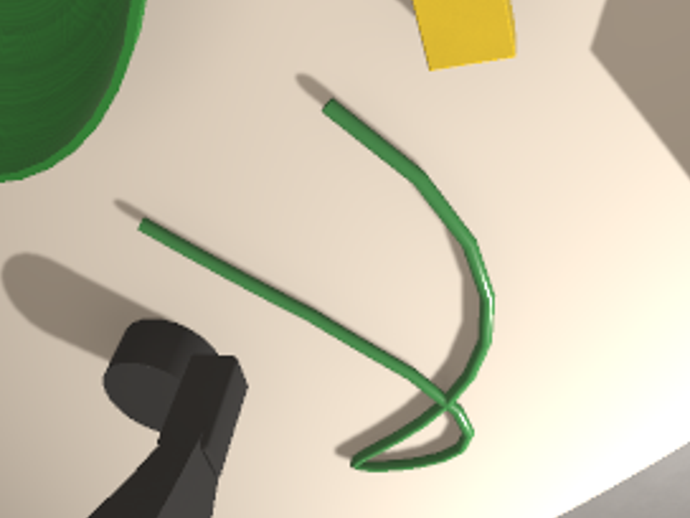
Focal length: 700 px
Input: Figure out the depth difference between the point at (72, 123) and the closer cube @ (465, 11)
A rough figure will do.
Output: roughly 0.03 m
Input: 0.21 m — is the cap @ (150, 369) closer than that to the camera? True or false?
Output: false
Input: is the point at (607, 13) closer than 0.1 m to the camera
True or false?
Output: false
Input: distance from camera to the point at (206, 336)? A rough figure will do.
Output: roughly 0.32 m
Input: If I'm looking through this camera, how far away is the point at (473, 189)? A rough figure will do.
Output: roughly 0.24 m
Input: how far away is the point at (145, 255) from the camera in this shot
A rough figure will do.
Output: roughly 0.29 m
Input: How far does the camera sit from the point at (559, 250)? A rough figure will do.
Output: roughly 0.25 m
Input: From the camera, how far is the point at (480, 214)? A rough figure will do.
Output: roughly 0.25 m
